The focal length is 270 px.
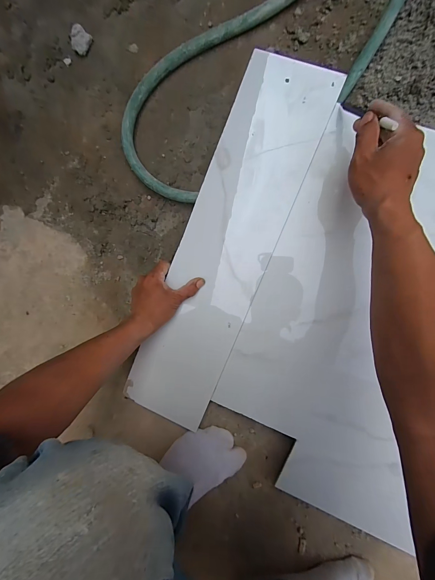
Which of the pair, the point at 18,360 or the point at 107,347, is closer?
the point at 107,347

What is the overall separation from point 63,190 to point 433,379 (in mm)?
597

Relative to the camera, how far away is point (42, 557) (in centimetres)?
12.7

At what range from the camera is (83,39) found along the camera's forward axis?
1.537 feet

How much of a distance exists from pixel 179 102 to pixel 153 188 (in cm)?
15.9

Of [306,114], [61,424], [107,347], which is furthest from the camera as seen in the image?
[306,114]

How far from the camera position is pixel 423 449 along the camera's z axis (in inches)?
7.69

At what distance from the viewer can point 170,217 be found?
1.559ft

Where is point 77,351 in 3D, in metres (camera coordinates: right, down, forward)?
(-0.177, 0.078, 0.336)

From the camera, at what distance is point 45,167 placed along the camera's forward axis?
50.1 cm

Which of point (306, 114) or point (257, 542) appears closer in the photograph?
point (306, 114)

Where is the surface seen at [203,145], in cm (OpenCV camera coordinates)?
(-2.4, -25.2, 46.3)

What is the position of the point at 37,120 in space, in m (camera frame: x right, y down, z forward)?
(-0.339, -0.320, 0.500)

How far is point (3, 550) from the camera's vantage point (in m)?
0.127

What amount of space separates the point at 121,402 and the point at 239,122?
1.702 feet

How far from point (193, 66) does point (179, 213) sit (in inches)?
9.90

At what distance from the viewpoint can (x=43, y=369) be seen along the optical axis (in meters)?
0.313

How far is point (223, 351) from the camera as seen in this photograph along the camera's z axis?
443mm

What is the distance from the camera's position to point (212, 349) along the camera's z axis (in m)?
0.446

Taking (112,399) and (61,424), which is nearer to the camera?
(61,424)

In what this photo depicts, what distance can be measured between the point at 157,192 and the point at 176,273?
0.143m

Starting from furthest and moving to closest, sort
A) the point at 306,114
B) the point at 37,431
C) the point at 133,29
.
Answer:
the point at 133,29
the point at 306,114
the point at 37,431

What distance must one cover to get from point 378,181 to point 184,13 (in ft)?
1.542
